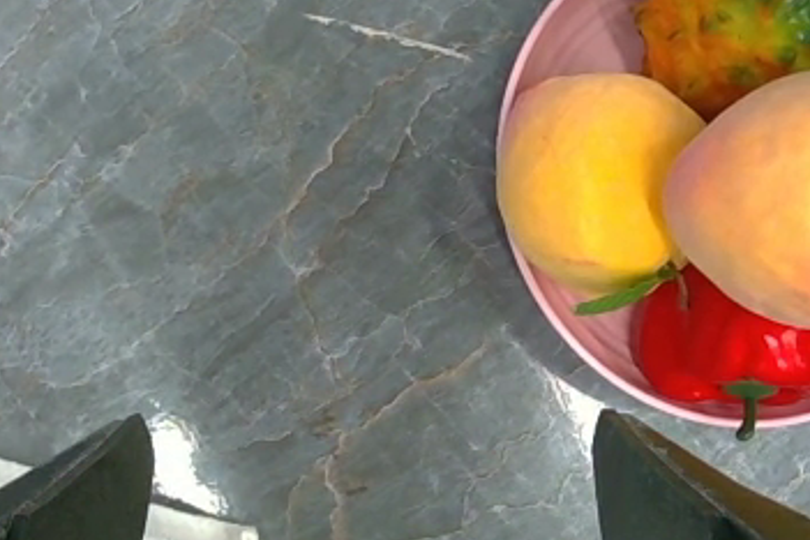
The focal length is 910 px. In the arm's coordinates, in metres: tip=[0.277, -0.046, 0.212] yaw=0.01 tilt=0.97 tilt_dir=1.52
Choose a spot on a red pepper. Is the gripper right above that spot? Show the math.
Red pepper: pixel (702, 349)
Where the gripper would land: (331, 415)
Offset right in the image ≈ 0.125 m
Offset up in the image ≈ 0.023 m
Image right, in the arm's axes = (cos(yaw), sin(yaw)) = (cos(0.01), sin(0.01)) = (1.000, 0.010)
Image up, in the arm's axes = (-sin(yaw), cos(yaw)) = (-0.010, 1.000)
Move = offset right · image right + offset up · image up = 0.125 · (1.000, 0.010) + 0.023 · (-0.010, 1.000) = (0.125, 0.024) m
Target = tip + move = (0.277, -0.046) + (0.125, 0.024) = (0.402, -0.022) m
Length of the move = √(0.125² + 0.024²) = 0.127 m
Lined up (within 0.02 m)? 0.127 ≥ 0.02, so no
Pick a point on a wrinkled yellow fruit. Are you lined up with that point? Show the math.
Wrinkled yellow fruit: pixel (594, 141)
Where the gripper would land: (331, 415)
Offset right in the image ≈ 0.081 m
Offset up in the image ≈ 0.087 m
Image right, in the arm's axes = (cos(yaw), sin(yaw)) = (cos(0.01), sin(0.01)) = (1.000, 0.010)
Image up, in the arm's axes = (-sin(yaw), cos(yaw)) = (-0.010, 1.000)
Move = offset right · image right + offset up · image up = 0.081 · (1.000, 0.010) + 0.087 · (-0.010, 1.000) = (0.080, 0.088) m
Target = tip + move = (0.277, -0.046) + (0.080, 0.088) = (0.357, 0.042) m
Length of the move = √(0.080² + 0.088²) = 0.119 m
Lined up (within 0.02 m)? 0.119 ≥ 0.02, so no
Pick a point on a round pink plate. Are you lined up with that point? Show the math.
Round pink plate: pixel (585, 33)
Where the gripper would land: (331, 415)
Offset right in the image ≈ 0.100 m
Offset up in the image ≈ 0.151 m
Image right, in the arm's axes = (cos(yaw), sin(yaw)) = (cos(0.01), sin(0.01)) = (1.000, 0.010)
Image up, in the arm's axes = (-sin(yaw), cos(yaw)) = (-0.010, 1.000)
Move = offset right · image right + offset up · image up = 0.100 · (1.000, 0.010) + 0.151 · (-0.010, 1.000) = (0.098, 0.152) m
Target = tip + move = (0.277, -0.046) + (0.098, 0.152) = (0.375, 0.106) m
Length of the move = √(0.098² + 0.152²) = 0.181 m
Lined up (within 0.02 m)? 0.181 ≥ 0.02, so no
